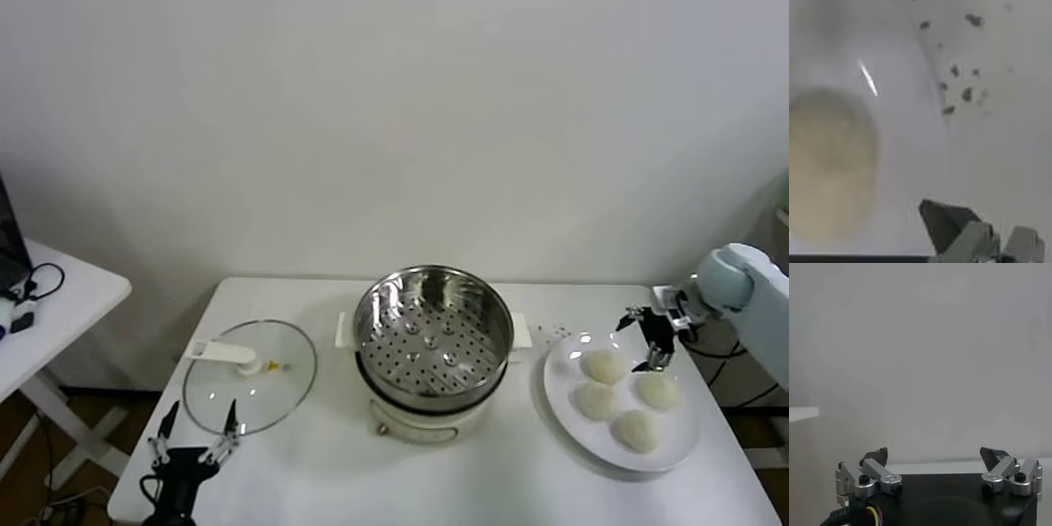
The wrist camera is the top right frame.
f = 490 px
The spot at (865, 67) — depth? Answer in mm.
324 millimetres.
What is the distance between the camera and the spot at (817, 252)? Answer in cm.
32.3 centimetres.
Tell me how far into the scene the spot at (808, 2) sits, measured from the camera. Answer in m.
0.303 metres.
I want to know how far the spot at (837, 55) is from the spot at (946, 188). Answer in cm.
12.2 centimetres.
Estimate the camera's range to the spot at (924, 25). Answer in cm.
35.7 centimetres.
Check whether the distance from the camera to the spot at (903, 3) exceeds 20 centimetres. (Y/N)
Y.
